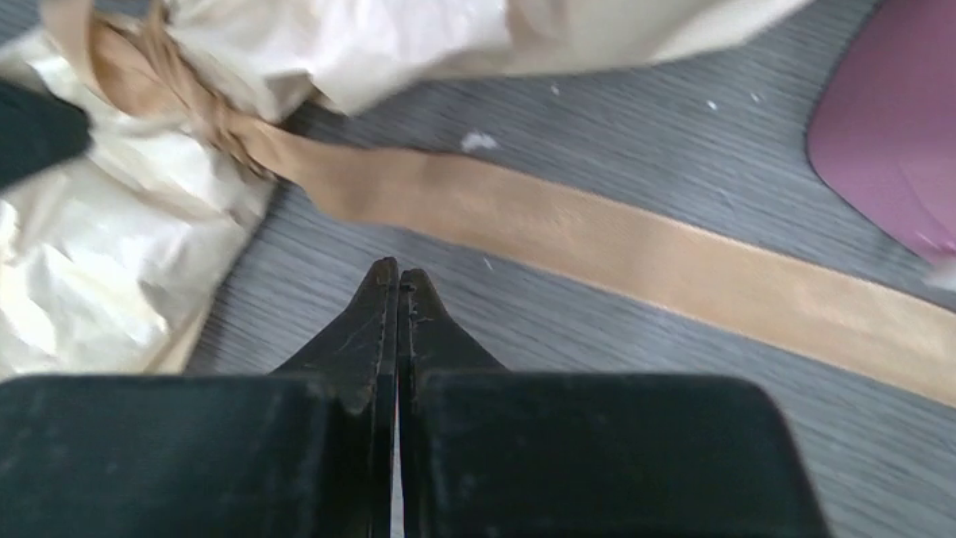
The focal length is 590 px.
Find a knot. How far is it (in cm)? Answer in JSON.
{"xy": [215, 118], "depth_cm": 14.8}
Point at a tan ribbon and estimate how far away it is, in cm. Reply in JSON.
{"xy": [763, 295], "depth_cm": 16.8}
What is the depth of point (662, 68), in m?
0.169
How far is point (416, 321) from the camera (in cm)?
10.5
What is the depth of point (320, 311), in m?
0.188
